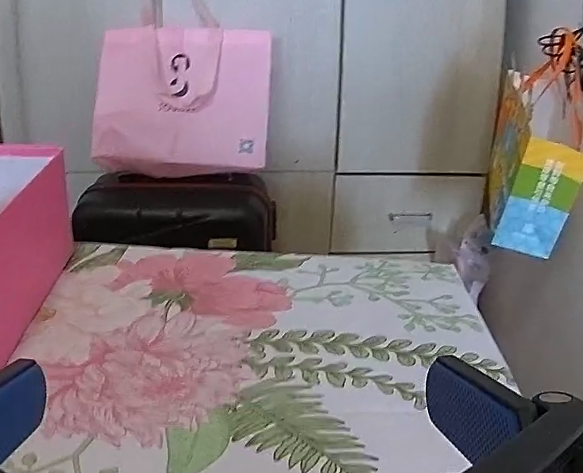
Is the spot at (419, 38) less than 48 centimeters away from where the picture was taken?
Nope
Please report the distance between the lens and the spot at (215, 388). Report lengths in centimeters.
39.9 centimeters
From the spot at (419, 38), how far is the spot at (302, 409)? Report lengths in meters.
0.930 meters
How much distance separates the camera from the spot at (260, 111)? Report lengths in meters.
1.017 meters
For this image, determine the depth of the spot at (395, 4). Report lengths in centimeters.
108.9 centimeters
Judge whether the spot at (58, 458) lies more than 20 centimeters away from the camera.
Yep
